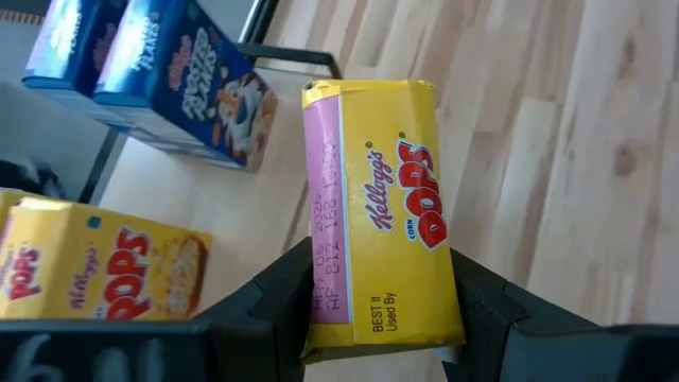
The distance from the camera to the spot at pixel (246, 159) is 10.6 inches.
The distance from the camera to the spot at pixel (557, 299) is 13.4 inches.
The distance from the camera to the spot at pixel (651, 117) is 14.1 inches.
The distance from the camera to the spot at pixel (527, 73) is 15.8 inches.
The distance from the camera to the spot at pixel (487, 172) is 15.2 inches.
